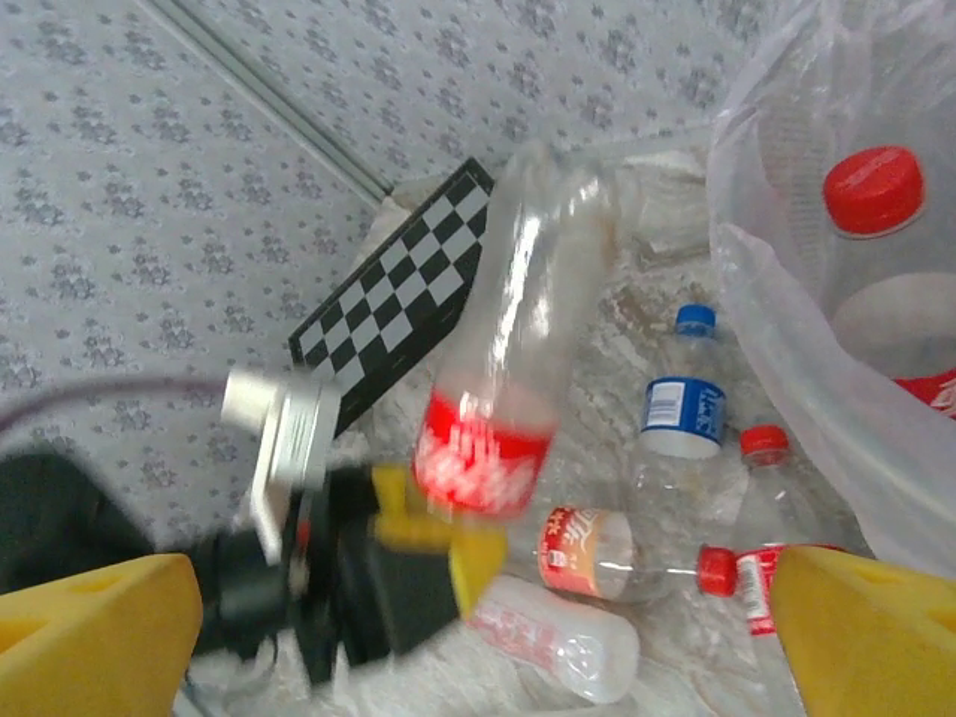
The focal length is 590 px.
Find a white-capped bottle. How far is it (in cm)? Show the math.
Pixel: (586, 646)
Edges: (542, 668), (574, 604)
Apparent span = √((574 - 542)² + (668 - 604)²) = 72 px
Physical span ≈ 4.7 cm
Depth = focal length · physical span / apparent span = 590 · 4.7 / 72 = 38.5 cm
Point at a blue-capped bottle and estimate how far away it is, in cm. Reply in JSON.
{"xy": [684, 402], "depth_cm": 40.9}
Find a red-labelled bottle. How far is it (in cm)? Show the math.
Pixel: (548, 245)
Edges: (465, 516), (572, 163)
Apparent span = √((572 - 465)² + (516 - 163)²) = 369 px
Physical span ≈ 16.1 cm
Depth = focal length · physical span / apparent span = 590 · 16.1 / 369 = 25.7 cm
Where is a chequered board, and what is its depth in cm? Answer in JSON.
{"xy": [399, 302], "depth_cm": 69.9}
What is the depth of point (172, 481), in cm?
77.4
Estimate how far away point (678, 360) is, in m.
0.49
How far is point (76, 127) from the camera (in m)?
0.66
